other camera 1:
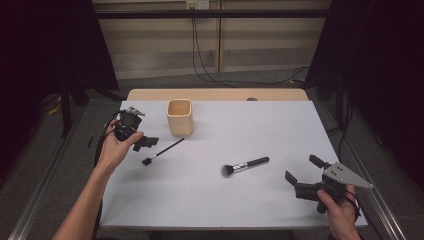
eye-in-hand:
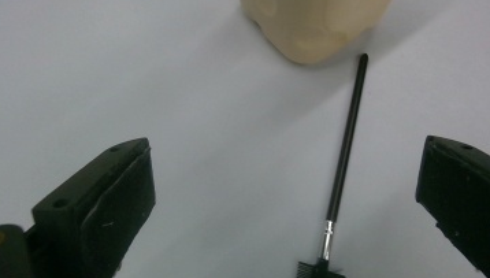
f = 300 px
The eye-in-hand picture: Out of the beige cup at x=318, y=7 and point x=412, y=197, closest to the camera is the beige cup at x=318, y=7.
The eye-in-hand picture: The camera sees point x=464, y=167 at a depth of 0.072 meters.
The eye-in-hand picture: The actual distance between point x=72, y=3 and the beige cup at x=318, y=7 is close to 0.191 meters.
